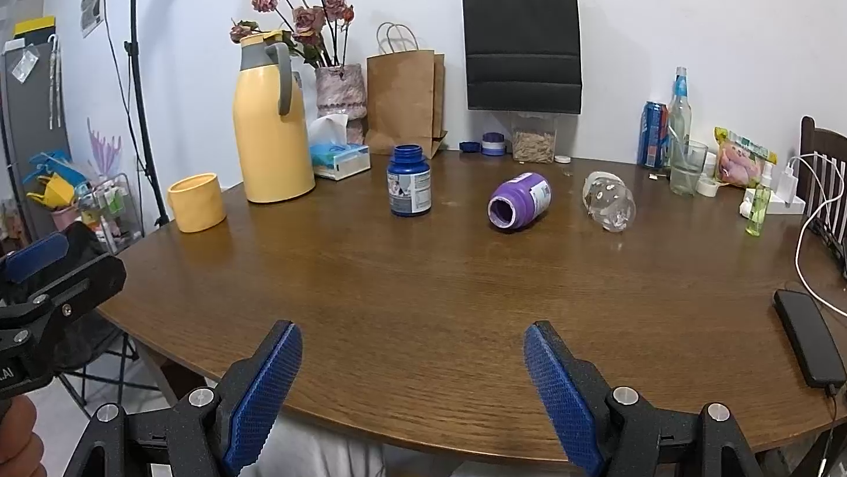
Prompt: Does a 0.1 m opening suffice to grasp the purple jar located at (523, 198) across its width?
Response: Yep

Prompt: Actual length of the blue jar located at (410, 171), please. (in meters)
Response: 0.103 m

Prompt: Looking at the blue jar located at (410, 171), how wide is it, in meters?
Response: 0.061 m

